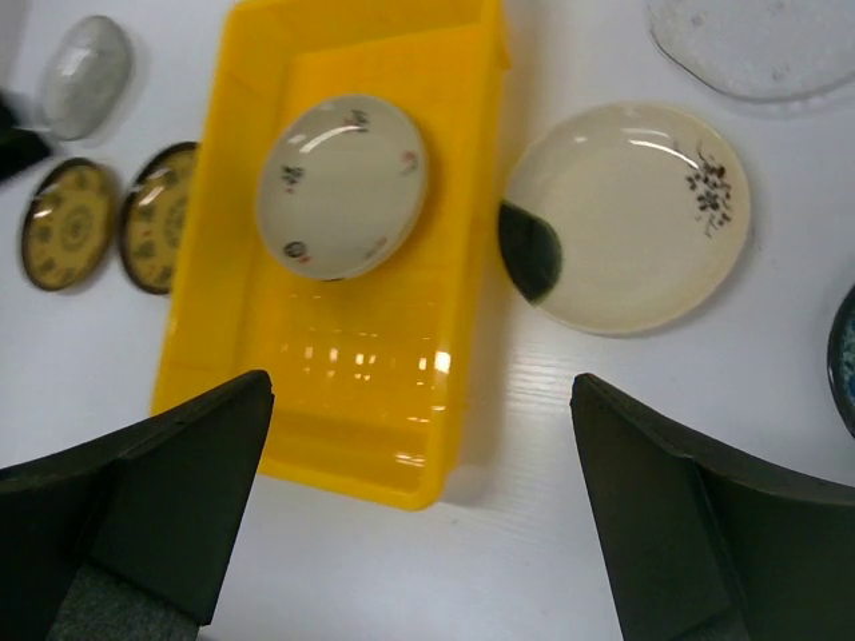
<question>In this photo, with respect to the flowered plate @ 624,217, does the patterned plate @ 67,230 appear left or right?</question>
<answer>left</answer>
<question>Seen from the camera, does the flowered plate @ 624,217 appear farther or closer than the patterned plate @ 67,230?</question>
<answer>closer</answer>
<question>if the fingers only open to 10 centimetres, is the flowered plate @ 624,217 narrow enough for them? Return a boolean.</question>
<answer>false</answer>
